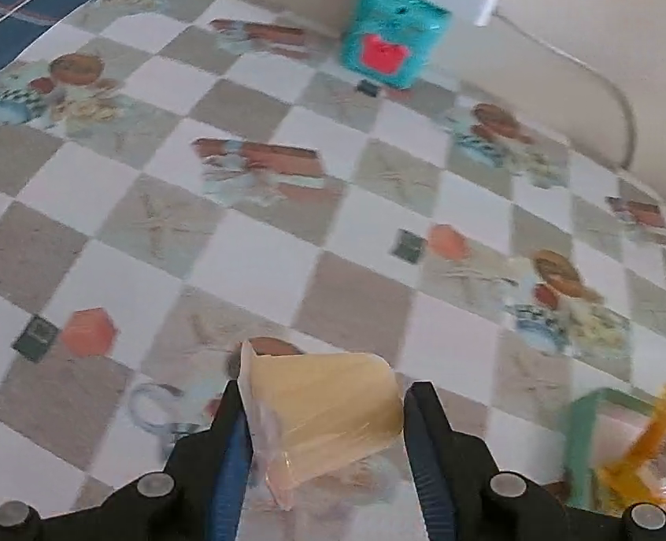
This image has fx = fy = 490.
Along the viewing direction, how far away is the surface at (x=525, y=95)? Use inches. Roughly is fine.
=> 18 inches.
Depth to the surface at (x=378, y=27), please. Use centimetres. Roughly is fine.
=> 38 centimetres.
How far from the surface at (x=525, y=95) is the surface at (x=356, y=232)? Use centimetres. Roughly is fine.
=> 28 centimetres.
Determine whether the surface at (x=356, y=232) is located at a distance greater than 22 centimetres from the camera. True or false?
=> True.
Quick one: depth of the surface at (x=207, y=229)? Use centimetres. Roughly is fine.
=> 29 centimetres.
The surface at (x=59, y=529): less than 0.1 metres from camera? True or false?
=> True.
